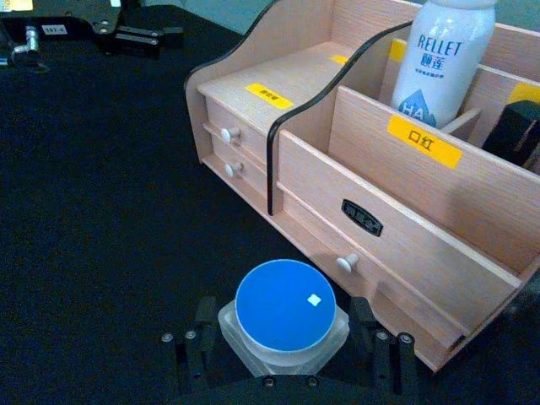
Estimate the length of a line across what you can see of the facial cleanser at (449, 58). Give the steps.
Actual size ≈ 4.3 cm
Opposite edges: (407, 47), (478, 67)
Size in the image = √((478 − 407)² + (67 − 47)²) = 74 px
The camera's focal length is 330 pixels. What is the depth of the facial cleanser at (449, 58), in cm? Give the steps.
Depth = focal length × actual size ÷ size in the image = 330 × 4.3 ÷ 74 = 19.2 cm
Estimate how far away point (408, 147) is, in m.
0.22
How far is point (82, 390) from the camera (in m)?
0.20
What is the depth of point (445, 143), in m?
0.20
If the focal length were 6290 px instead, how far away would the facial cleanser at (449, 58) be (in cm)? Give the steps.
Depth = focal length × actual size ÷ size in the image = 6290 × 4.3 ÷ 74 = 365.5 cm
